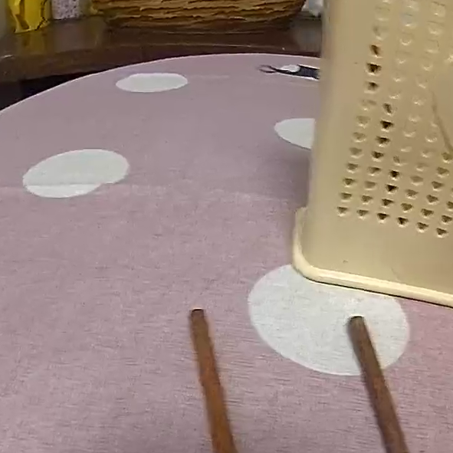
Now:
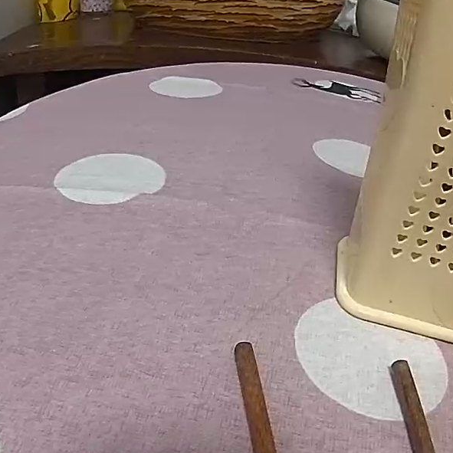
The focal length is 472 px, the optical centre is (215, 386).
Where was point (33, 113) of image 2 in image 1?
[3, 119]
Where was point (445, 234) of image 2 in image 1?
[389, 188]
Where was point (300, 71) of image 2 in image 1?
[266, 58]
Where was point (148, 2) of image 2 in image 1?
[116, 4]
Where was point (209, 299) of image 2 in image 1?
[166, 274]
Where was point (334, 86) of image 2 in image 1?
[301, 70]
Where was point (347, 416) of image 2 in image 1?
[301, 373]
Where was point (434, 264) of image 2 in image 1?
[383, 219]
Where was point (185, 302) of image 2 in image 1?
[142, 278]
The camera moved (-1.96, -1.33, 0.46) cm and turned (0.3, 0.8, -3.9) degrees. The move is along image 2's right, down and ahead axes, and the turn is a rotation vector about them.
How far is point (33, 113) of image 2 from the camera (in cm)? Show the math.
In image 1: (3, 119)
Lens distortion: too large to triangulate
Depth by eye ≈ 33.5 cm
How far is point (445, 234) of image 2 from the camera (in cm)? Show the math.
In image 1: (389, 188)
Lens distortion: too large to triangulate
Depth by eye ≈ 16.8 cm
